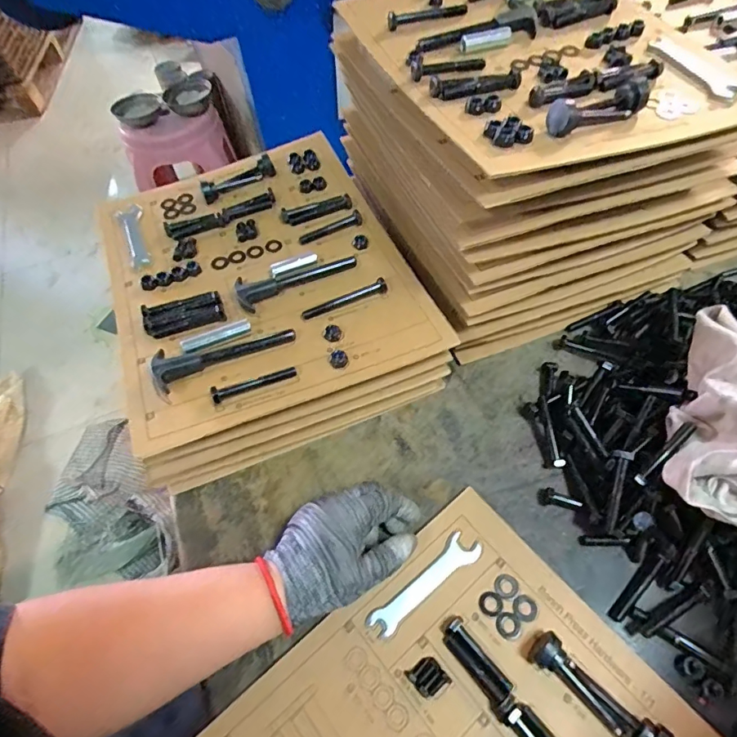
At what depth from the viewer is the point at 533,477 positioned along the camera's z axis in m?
0.458

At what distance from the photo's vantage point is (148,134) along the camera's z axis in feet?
4.480

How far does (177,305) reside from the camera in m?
0.469

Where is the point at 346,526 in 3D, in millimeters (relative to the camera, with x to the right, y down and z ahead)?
(-18, 126, 374)

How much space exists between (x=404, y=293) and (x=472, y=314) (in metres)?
0.074

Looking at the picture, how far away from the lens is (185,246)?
53.4cm

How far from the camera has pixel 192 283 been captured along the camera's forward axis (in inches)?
19.71

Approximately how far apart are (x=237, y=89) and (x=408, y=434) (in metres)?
1.352

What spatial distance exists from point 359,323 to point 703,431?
0.319 m

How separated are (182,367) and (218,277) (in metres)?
0.130

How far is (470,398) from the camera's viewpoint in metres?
0.512

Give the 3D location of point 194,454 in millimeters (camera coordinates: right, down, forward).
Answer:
(-156, 78, 421)

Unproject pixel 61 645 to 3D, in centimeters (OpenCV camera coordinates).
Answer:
(-20.7, 18.7, 31.6)

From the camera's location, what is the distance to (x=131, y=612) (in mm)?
334

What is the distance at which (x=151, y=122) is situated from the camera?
1365 mm

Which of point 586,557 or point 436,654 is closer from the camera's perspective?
point 436,654

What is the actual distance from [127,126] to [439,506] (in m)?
1.469

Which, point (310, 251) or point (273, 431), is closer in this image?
point (273, 431)

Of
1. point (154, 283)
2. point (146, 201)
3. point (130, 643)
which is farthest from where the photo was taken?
point (146, 201)

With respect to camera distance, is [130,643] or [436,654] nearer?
[130,643]

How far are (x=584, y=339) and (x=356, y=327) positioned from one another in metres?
0.271

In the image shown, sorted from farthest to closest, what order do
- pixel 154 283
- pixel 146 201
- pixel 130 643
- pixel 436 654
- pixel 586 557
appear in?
pixel 146 201
pixel 154 283
pixel 586 557
pixel 436 654
pixel 130 643

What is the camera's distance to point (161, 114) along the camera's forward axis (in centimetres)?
137.1
